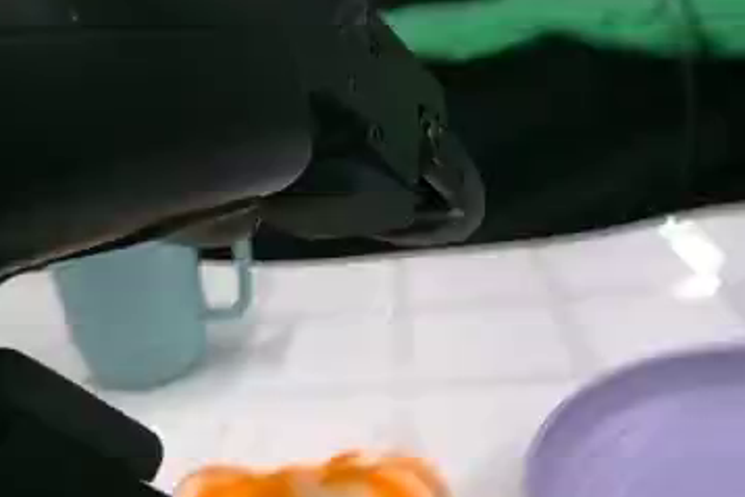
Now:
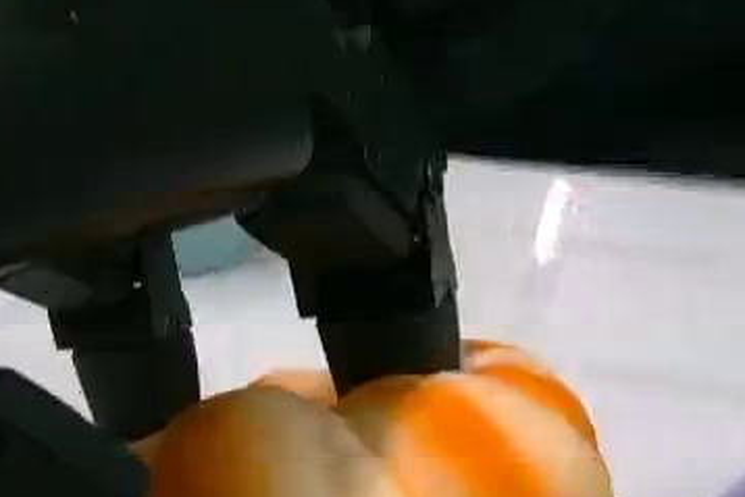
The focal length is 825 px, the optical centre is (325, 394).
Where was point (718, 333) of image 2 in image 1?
[519, 342]
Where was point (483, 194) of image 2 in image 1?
[340, 282]
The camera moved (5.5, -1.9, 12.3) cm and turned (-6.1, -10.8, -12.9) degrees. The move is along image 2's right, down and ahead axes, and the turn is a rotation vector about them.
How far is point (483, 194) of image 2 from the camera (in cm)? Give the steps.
Same point in image 1: (340, 282)
Lens distortion: small
With the camera's turn undone = (340, 282) rotated by (6.1, 10.8, 12.9) degrees = (535, 212)
Parallax in x = 535 - 483 = 52 px
Pixels from centre = 535 - 325 = 210 px
Depth = (focal length · move right - pixels from centre · move ahead) / parallax = (825 · 5.5 - 210 · 12.3) / 52 = (4537.5 - 2583) / 52 = 1954.5 / 52 = 37.6 cm
